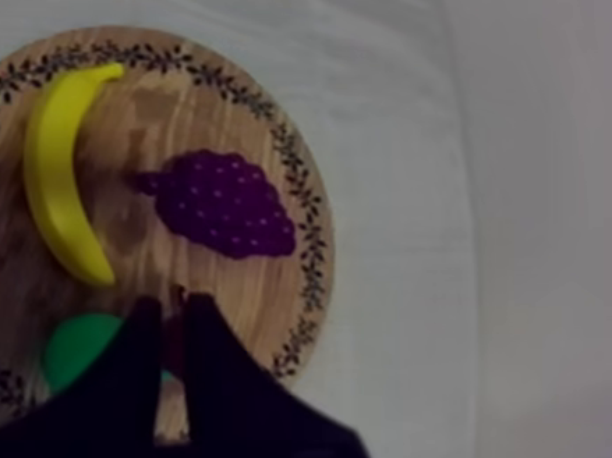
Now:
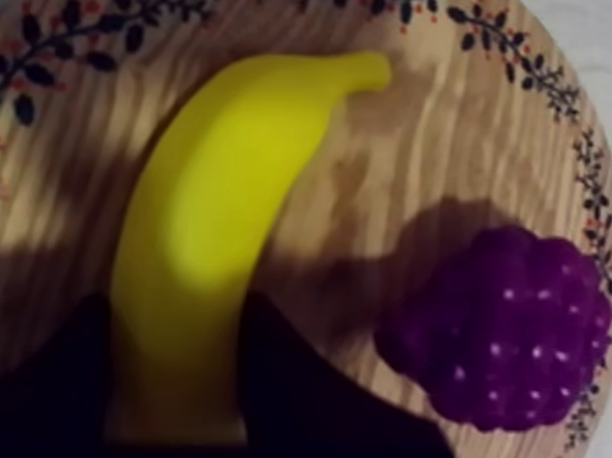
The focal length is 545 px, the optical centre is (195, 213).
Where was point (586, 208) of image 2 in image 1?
[284, 164]
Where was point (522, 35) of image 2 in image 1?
[232, 78]
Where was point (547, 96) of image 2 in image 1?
[249, 107]
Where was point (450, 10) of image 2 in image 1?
[188, 68]
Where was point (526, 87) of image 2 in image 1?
[234, 102]
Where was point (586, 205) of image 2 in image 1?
[284, 162]
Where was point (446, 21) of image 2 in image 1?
[186, 73]
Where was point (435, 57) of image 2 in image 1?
[179, 88]
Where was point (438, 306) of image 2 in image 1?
[167, 173]
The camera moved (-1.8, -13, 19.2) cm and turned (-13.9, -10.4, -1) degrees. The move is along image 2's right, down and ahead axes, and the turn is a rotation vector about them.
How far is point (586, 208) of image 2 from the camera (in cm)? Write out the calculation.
Same point in image 1: (284, 164)
Lens distortion: too large to triangulate
Estimated depth ≈ 18.1 cm
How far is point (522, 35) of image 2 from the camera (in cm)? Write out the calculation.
Same point in image 1: (232, 78)
Lens distortion: too large to triangulate
Estimated depth ≈ 16.3 cm
